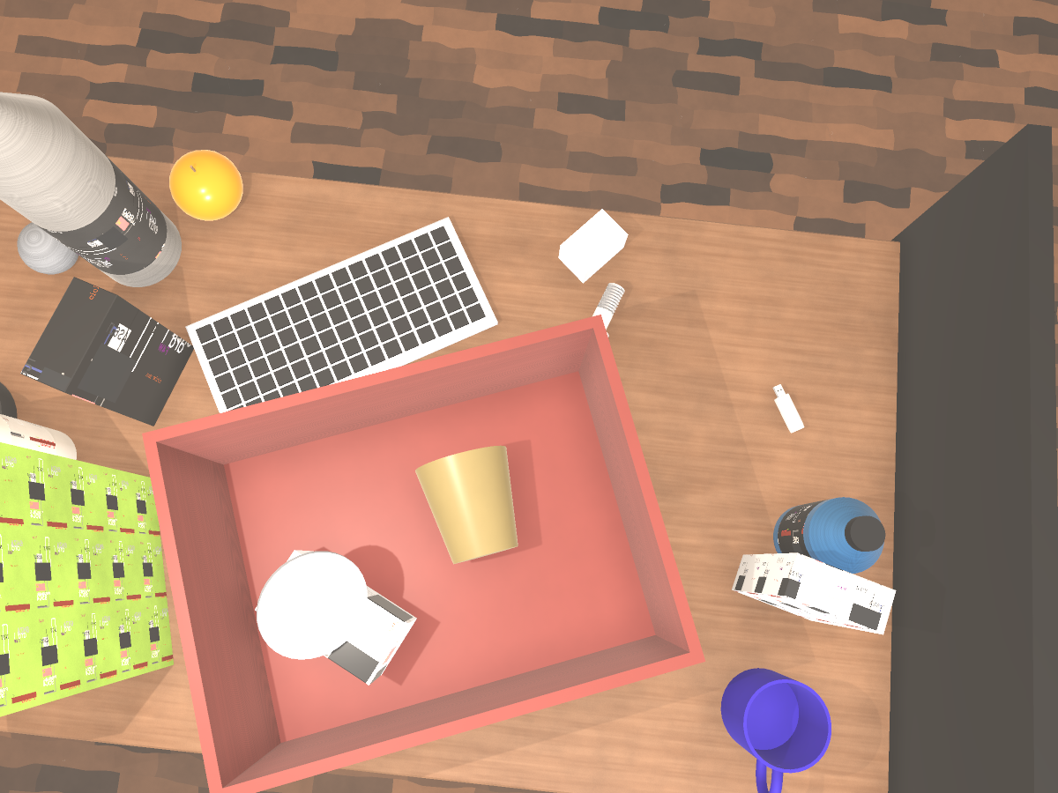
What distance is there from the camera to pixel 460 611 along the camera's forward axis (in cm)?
84.0

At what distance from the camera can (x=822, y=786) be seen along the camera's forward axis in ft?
2.682

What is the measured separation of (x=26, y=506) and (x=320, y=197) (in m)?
0.451

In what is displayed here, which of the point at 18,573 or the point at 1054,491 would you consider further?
the point at 1054,491

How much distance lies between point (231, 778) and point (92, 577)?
7.92 inches

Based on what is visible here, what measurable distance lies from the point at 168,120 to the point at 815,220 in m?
1.363

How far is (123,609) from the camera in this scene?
2.443 feet

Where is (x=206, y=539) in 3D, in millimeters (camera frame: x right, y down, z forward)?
(-291, 129, 758)

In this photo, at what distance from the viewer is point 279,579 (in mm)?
713

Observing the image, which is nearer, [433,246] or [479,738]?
[479,738]

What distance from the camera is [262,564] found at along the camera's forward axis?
0.846m

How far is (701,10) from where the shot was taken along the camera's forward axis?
1.828 metres

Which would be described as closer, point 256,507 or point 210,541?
point 210,541

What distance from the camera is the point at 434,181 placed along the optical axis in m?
1.739

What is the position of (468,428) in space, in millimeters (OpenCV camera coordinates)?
(-63, 34, 876)

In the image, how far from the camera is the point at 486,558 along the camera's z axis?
0.851 metres

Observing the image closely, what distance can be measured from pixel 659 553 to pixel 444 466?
0.702ft
